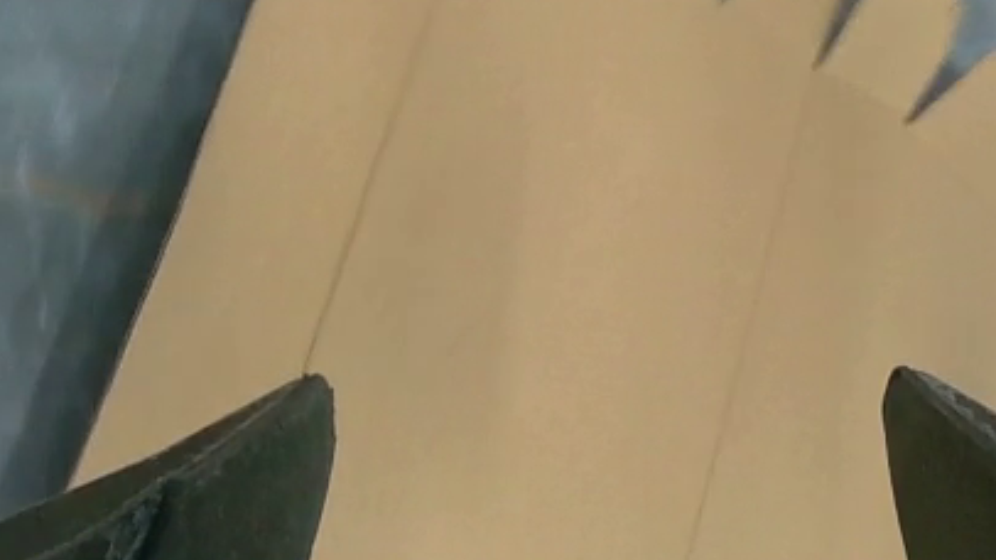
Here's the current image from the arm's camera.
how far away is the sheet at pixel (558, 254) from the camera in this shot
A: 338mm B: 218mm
A
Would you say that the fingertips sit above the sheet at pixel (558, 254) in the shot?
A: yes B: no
B
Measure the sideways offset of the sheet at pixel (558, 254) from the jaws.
Left by 19mm
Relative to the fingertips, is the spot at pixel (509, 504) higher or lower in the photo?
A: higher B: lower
B
